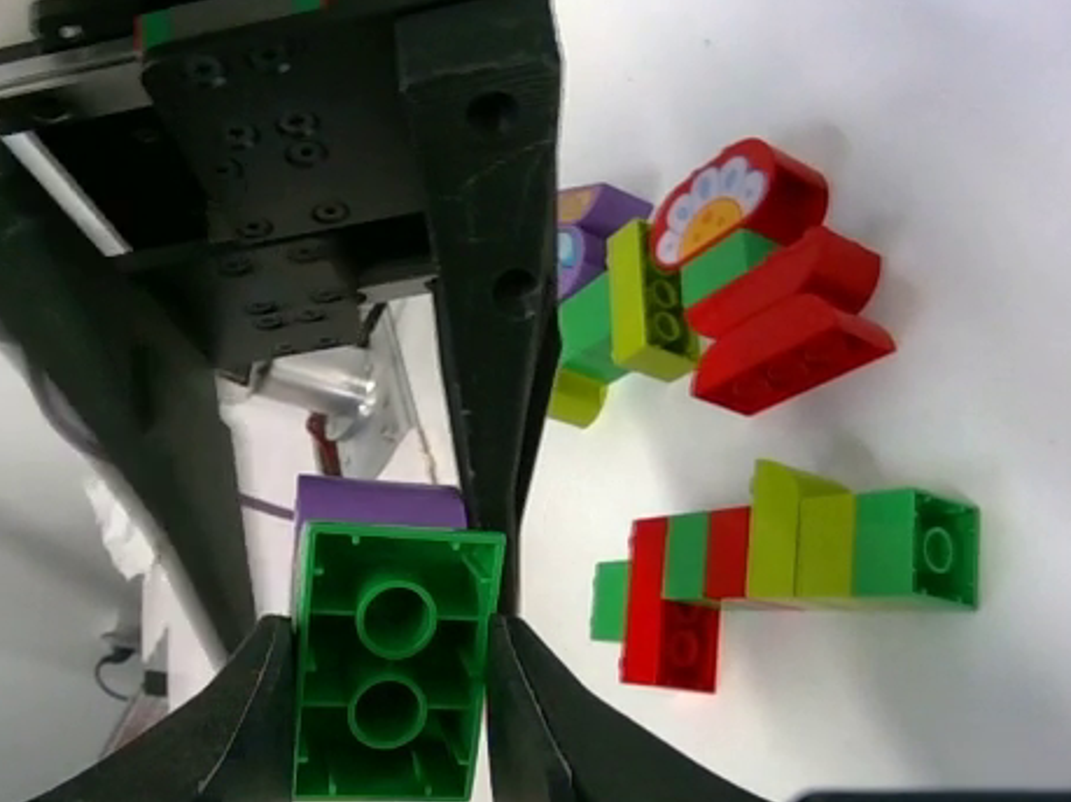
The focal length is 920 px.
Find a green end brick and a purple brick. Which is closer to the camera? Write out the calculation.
Green end brick: at (610, 581), depth ≈ 36.4 cm
Purple brick: at (325, 497), depth ≈ 16.9 cm
Depths: 16.9 < 36.4
Answer: purple brick
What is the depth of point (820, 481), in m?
0.299
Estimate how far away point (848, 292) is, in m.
0.313
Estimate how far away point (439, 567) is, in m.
0.151
